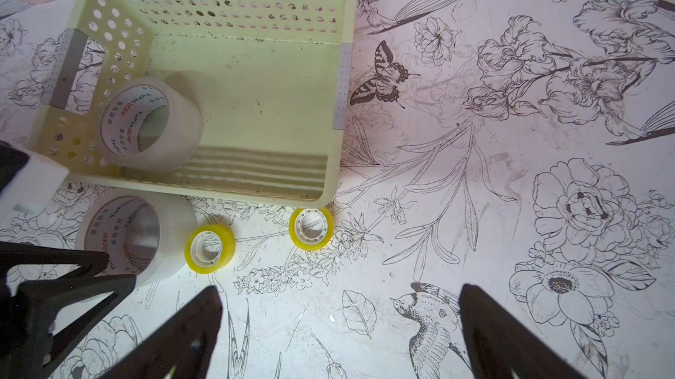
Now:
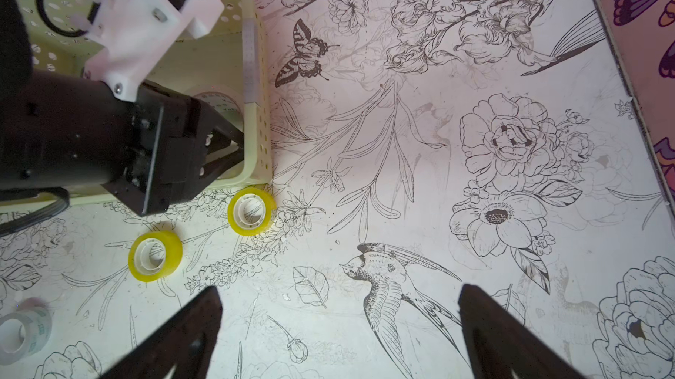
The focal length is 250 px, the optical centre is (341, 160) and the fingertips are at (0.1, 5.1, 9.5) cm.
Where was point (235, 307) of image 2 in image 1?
[280, 316]
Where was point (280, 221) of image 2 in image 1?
[336, 241]
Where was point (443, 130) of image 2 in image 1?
[515, 183]
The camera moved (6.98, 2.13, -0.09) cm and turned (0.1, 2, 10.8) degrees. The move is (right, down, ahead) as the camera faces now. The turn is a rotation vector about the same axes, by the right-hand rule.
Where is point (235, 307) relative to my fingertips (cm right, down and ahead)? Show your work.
Match in image 1: (280, 316)
Lens distortion: small
With the camera's turn undone = (280, 316) rotated by (-0.1, -2, -10.8) degrees = (301, 327)
Disparity in x = 301 − 235 = 66 px
Pixels from centre = 301 − 341 = -40 px
Depth = (focal length × move right − pixels from centre × move ahead) ÷ disparity = (250 × 6.98 − (-40) × (-0.09)) ÷ 66 = (1745 − 3.6) ÷ 66 = 1741.4 ÷ 66 = 26.4 cm
Right of the camera ≈ -11.2 cm
Down from the camera ≈ 14.5 cm
From the fingertips = (right, down, depth) − fingertips = (-11.2, 14.5, 26.4) − (0.1, 5.1, 9.5) = (-11.3, 9.4, 16.9) cm
Would closing now pinch that exact spot? no
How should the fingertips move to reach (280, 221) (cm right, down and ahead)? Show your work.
Match in image 1: (336, 241)
Lens distortion: small
With the camera's turn undone = (336, 241) rotated by (-0.1, -2, -10.8) degrees = (343, 242)
Disparity in x = 343 − 280 = 63 px
Pixels from centre = 343 − 341 = 2 px
Depth = (focal length × move right − pixels from centre × move ahead) ÷ disparity = (250 × 6.98 − 2 × (-0.09)) ÷ 63 = (1745 − (-0.18)) ÷ 63 = 1745.18 ÷ 63 = 27.7 cm
Right of the camera ≈ -6.7 cm
Down from the camera ≈ 6.3 cm
From the fingertips = (right, down, depth) − fingertips = (-6.7, 6.3, 27.7) − (0.1, 5.1, 9.5) = (-6.8, 1.2, 18.2) cm
Would closing now pinch that exact spot? no
